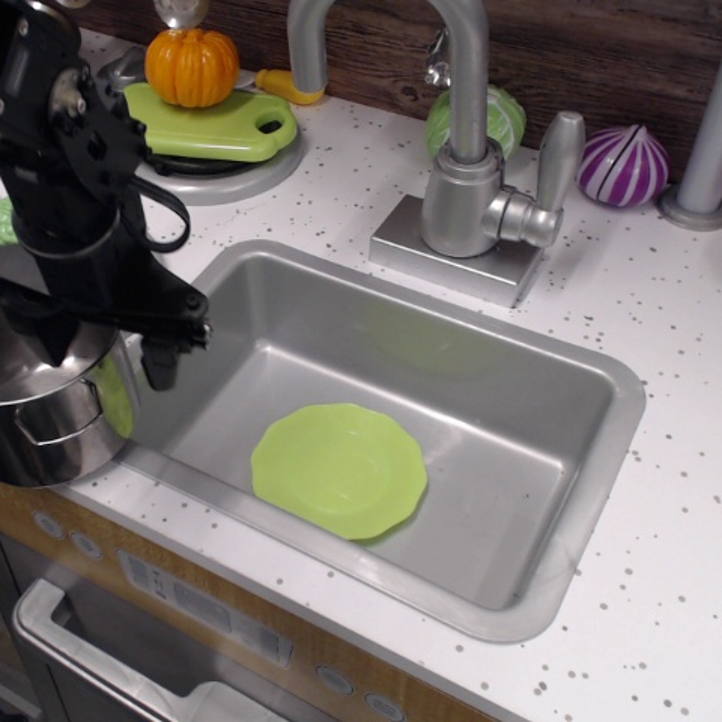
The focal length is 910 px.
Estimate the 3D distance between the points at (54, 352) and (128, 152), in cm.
14.0
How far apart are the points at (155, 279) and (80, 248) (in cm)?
5.2
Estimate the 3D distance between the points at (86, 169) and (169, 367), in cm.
12.1
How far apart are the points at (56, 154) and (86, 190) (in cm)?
1.6
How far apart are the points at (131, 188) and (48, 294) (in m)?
0.06
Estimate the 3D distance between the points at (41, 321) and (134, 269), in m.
0.06
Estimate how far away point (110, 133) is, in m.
0.31
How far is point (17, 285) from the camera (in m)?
0.40
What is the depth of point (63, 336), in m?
0.44
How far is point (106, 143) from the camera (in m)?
0.31
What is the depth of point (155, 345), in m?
0.39
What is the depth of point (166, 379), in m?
0.41
